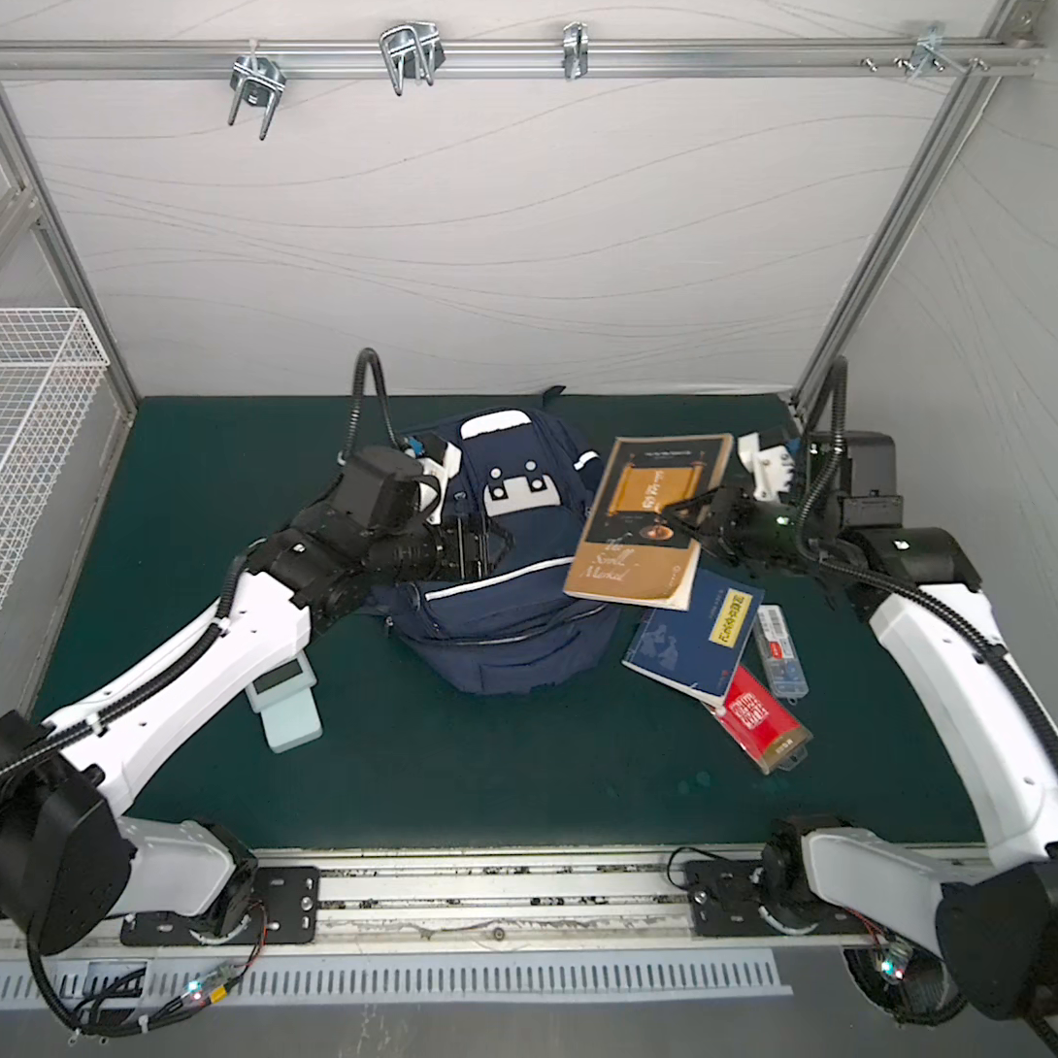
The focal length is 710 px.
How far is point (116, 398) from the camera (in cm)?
123.2
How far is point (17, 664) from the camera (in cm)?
94.0
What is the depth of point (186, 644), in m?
0.49
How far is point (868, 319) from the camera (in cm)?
112.1
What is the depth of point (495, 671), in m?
0.87
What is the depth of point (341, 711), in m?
0.89
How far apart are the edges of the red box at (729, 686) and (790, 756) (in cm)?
10.0
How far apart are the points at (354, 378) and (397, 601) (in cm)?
44.2
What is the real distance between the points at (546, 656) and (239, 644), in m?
0.48
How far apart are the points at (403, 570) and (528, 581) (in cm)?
33.1
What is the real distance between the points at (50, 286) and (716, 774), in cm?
111.3
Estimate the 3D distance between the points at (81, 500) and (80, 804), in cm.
84.9
